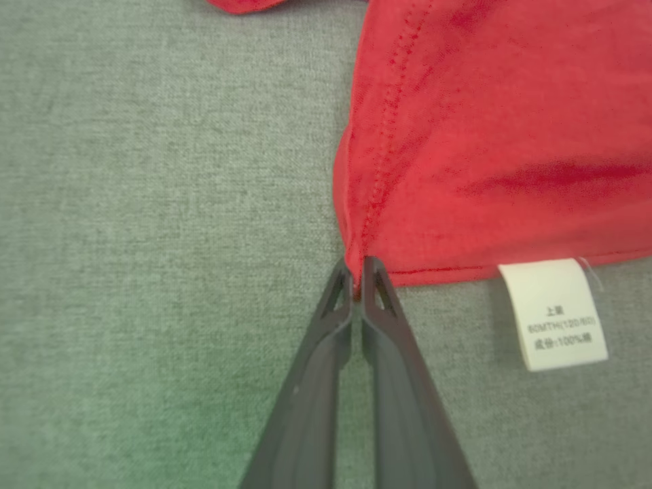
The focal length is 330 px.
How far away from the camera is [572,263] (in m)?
0.107

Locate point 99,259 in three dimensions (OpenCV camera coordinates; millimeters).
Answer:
(-66, 4, 98)

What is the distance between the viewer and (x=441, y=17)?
0.386 feet

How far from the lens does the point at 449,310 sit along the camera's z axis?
10.2 centimetres

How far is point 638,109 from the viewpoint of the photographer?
0.112 m

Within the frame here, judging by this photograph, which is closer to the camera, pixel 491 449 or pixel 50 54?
pixel 491 449

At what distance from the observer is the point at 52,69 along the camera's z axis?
0.117 meters

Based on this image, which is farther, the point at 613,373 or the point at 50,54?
the point at 50,54

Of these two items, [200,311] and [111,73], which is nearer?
[200,311]

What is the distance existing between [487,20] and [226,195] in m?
0.122

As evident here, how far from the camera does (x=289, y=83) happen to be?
0.121m

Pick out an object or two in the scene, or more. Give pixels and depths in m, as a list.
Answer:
- red jersey (529, 136): 0.114 m

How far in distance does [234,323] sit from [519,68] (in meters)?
0.141

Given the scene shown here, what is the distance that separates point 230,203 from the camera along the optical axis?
0.346ft

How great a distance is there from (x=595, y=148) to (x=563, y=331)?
0.224 ft

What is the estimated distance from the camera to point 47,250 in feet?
0.322

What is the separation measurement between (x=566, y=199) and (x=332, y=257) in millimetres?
88

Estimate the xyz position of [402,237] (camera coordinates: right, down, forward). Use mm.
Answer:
(25, -2, 105)
